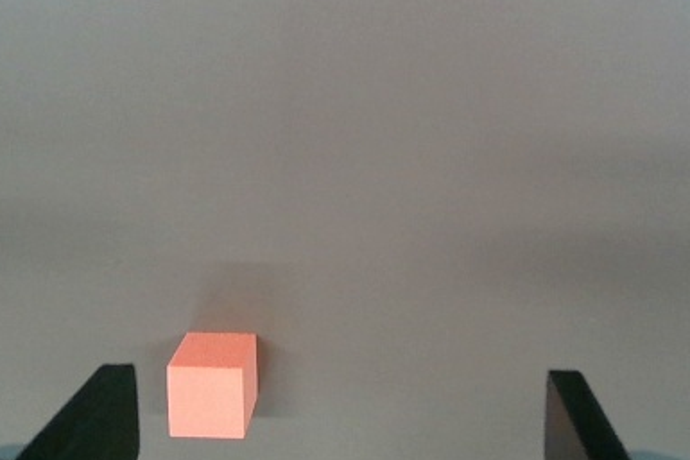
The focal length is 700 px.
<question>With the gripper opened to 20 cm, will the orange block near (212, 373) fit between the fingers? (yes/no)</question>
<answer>Yes.</answer>
